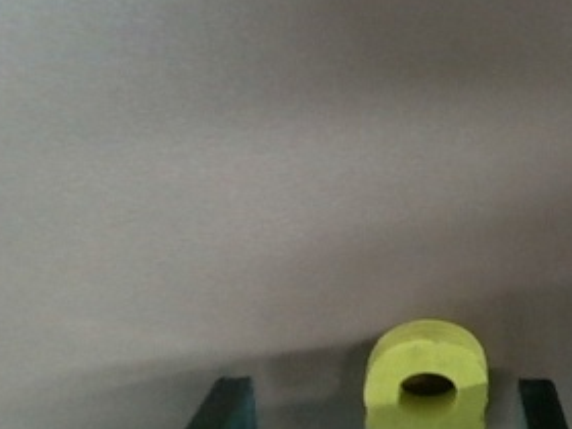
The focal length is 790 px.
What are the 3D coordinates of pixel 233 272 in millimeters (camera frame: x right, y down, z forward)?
(-10, 11, 161)

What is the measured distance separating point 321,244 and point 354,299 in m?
0.013

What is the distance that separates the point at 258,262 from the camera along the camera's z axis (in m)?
0.159

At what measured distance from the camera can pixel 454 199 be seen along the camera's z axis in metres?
0.149

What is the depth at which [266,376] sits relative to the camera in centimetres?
16.8

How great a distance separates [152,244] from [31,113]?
33mm

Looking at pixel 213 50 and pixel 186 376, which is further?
pixel 186 376

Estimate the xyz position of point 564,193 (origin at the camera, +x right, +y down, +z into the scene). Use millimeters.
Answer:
(53, -4, 145)

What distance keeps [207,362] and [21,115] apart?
6.0 centimetres

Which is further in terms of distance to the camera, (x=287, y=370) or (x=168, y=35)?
(x=287, y=370)

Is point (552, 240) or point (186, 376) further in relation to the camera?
point (186, 376)

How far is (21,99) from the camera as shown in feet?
0.507

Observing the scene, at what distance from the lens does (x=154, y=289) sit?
165mm

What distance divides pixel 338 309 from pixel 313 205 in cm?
2.2

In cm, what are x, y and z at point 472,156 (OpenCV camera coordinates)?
(3.5, -1.1, 14.5)

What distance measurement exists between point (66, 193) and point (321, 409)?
0.218 feet

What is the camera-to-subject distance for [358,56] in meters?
0.142

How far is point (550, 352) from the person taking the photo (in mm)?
158

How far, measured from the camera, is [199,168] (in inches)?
6.07

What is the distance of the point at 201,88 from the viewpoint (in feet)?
0.488
